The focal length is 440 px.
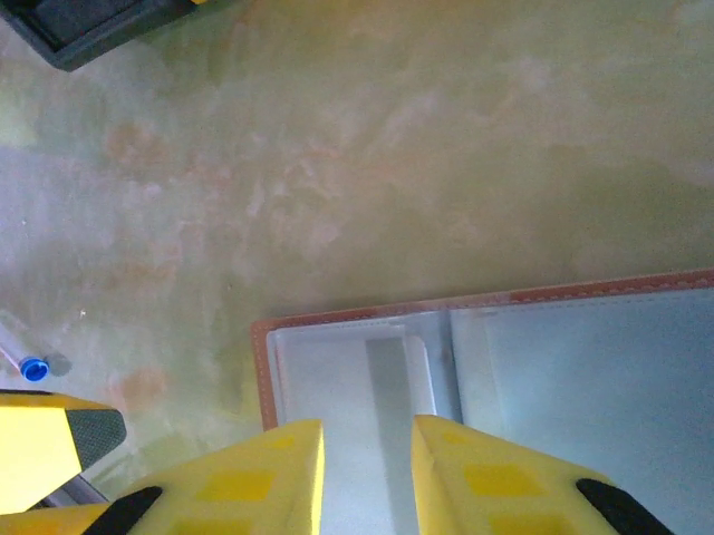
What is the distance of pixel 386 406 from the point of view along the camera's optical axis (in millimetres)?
123

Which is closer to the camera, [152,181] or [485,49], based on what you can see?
[485,49]

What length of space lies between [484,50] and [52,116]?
0.318 m

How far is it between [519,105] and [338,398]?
9.7cm

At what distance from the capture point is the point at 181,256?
0.207 m

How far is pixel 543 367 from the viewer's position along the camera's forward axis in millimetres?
98

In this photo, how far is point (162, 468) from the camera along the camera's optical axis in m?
0.228

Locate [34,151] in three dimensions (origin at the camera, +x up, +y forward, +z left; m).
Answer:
(0.090, 0.330, 0.250)

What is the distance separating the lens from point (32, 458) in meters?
0.180

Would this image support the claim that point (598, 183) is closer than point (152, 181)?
Yes

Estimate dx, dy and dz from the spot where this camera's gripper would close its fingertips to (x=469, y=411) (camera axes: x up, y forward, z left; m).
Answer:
(0.000, 0.016, -0.026)

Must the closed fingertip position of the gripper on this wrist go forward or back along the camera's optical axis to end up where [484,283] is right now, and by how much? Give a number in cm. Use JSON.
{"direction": "forward", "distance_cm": 2.3}

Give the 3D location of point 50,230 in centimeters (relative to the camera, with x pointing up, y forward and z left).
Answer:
(2.8, 31.5, 22.6)

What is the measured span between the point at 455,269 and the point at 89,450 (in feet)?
0.602

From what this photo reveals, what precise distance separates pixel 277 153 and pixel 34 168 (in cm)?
27.9

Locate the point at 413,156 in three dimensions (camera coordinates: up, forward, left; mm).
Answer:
(33, 128, -16)

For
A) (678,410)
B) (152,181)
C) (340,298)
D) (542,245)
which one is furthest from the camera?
(152,181)

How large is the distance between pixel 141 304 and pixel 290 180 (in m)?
0.130

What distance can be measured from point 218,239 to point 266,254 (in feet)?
0.106

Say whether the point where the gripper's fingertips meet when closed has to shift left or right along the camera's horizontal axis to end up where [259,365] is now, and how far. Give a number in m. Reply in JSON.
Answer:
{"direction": "left", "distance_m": 0.042}

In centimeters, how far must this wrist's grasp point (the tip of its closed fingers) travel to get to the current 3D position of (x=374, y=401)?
3.3

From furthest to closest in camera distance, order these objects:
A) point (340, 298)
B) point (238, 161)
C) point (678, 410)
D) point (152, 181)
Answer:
1. point (152, 181)
2. point (238, 161)
3. point (340, 298)
4. point (678, 410)

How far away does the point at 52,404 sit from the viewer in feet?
0.620

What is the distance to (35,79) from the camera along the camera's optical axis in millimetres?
322

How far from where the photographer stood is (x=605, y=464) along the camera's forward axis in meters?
0.091

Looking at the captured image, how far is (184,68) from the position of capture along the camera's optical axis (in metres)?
0.200
